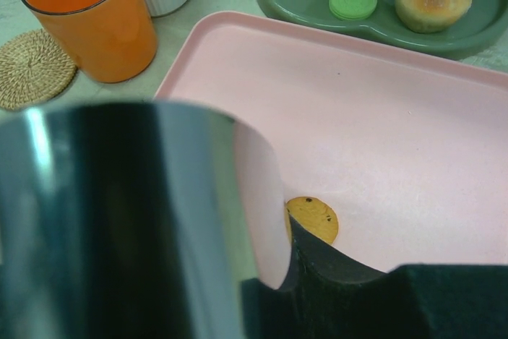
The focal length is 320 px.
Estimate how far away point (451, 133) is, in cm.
25.2
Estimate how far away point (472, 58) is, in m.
0.279
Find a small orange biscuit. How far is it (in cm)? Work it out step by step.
Position in the image: (310, 211)
Endpoints: (291, 198), (337, 233)
Span in pixels = sqrt((337 - 291)^2 + (233 - 198)^2) = 58 px
Physical span ≈ 4.1 cm
Distance from the camera = focal length * physical span / span in pixels = 320 * 4.1 / 58 = 22.6 cm
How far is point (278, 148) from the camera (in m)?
0.263
